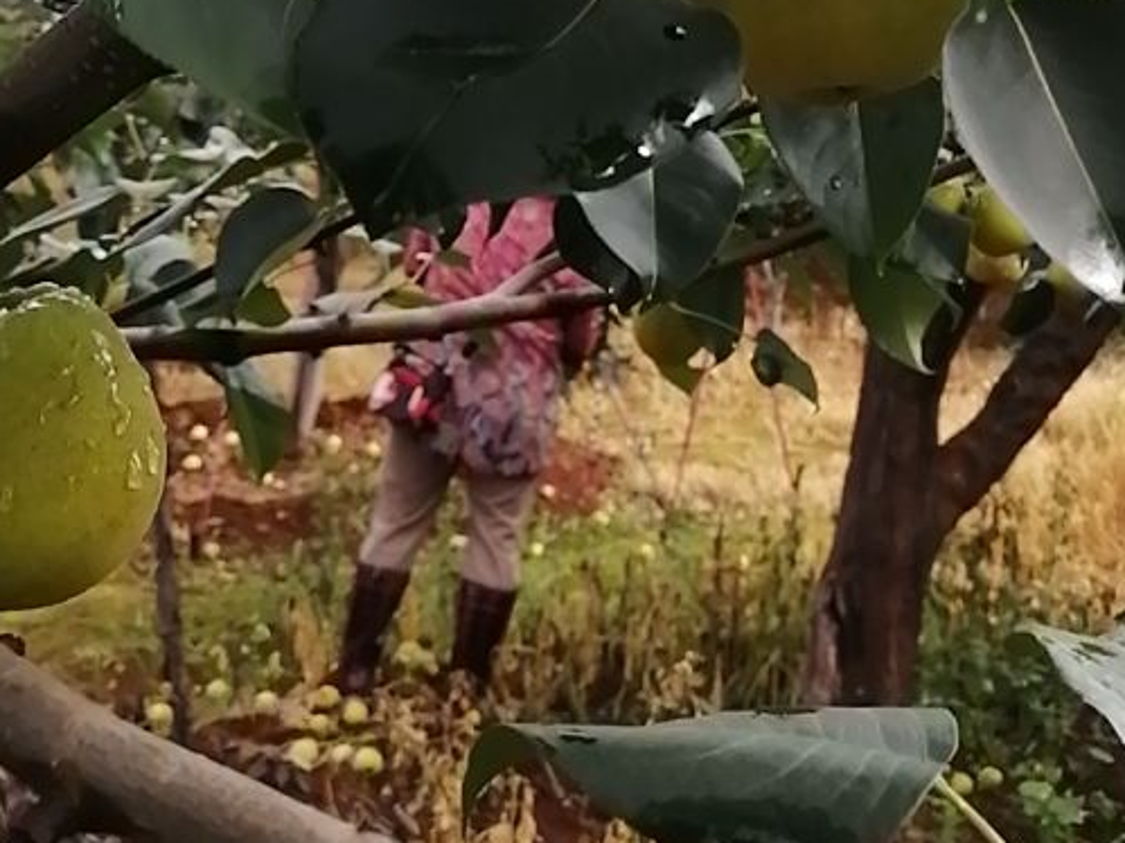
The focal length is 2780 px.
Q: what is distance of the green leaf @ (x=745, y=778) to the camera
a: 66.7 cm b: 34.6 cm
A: a
